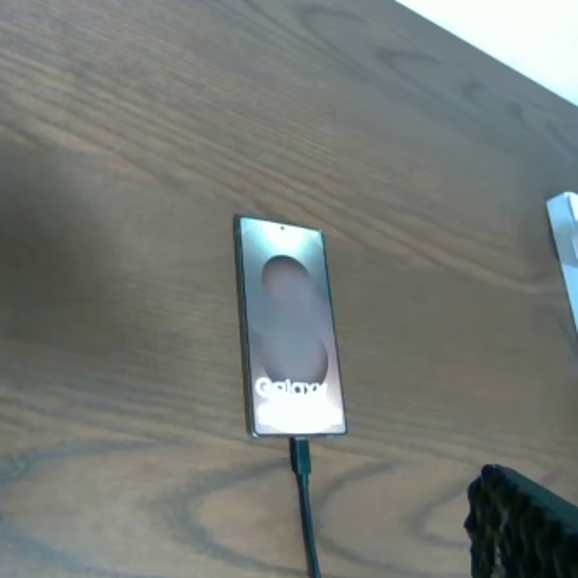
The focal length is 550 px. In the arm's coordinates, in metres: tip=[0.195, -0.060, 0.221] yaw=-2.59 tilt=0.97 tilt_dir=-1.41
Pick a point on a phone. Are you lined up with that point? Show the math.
Phone: pixel (283, 276)
Spot straight below the gripper: (10, 523)
Error right in the picture ≈ 0.163 m
Error up in the picture ≈ 0.176 m
Picture right, in the arm's axes = (cos(yaw), sin(yaw)) = (cos(-2.59), sin(-2.59)) = (-0.852, -0.524)
Picture up, in the arm's axes = (-sin(yaw), cos(yaw)) = (0.524, -0.852)
Move = error right × picture right + error up × picture up = 0.163 × (-0.852, -0.524) + 0.176 × (0.524, -0.852) = (-0.047, -0.235) m
New position = tip + move = (0.195, -0.060) + (-0.047, -0.235) = (0.148, -0.295) m
Distance to move = √((-0.047)² + (-0.235)²) = 0.240 m
Lined up (within 0.02 m)? 0.240 ≥ 0.02, so no
